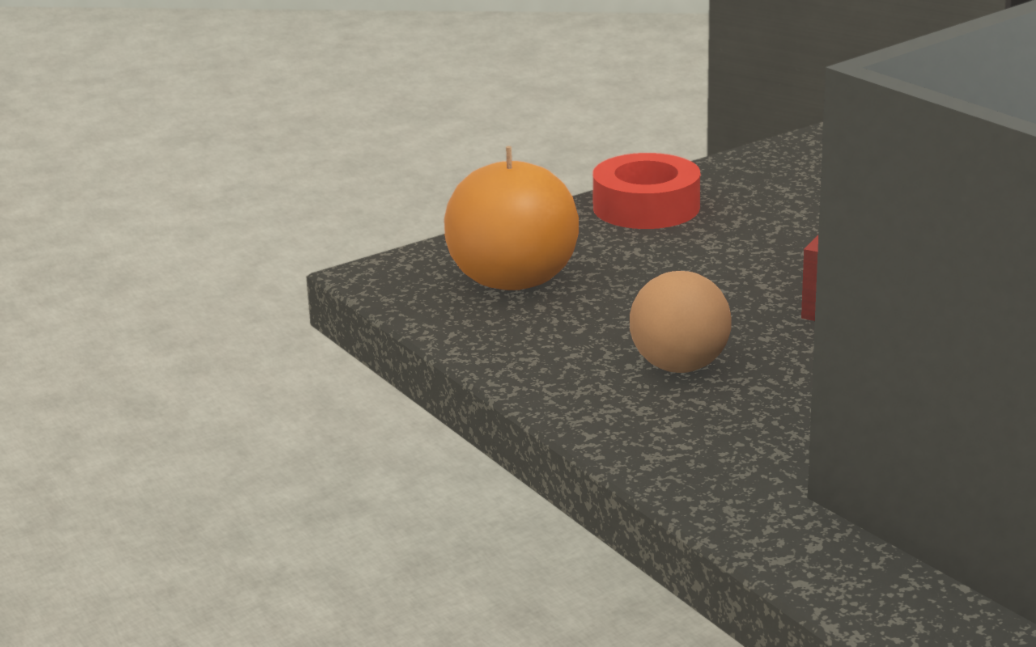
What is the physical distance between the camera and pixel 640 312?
2.643ft

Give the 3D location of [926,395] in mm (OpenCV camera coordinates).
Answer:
(139, 25, 663)

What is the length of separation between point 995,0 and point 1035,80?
1.204m

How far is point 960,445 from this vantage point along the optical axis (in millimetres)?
657

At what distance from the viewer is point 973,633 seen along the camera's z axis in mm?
650

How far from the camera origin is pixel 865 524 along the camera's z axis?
2.322 ft

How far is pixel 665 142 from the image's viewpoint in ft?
11.174

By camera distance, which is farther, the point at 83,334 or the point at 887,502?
the point at 83,334

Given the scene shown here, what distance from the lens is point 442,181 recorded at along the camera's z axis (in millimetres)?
3277

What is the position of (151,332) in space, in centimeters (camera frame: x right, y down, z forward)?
(-52.7, 1.3, 279.8)

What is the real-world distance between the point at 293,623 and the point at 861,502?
1.507m

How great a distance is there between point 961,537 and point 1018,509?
0.031 meters

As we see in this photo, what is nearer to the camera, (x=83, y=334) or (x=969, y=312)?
(x=969, y=312)

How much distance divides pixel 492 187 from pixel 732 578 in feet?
0.830

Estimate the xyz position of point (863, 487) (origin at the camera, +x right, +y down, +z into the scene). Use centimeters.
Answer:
(12.5, 5.9, 70.3)

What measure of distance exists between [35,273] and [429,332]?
2245 mm

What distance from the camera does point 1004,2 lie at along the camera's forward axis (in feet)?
6.115

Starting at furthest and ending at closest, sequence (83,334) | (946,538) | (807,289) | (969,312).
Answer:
(83,334)
(807,289)
(946,538)
(969,312)

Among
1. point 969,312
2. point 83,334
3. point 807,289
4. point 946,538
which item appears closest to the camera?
point 969,312

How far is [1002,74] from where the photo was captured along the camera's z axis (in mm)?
702

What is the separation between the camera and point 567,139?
3.434 m

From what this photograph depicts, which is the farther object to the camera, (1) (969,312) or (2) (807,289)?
(2) (807,289)

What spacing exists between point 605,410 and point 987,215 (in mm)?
223
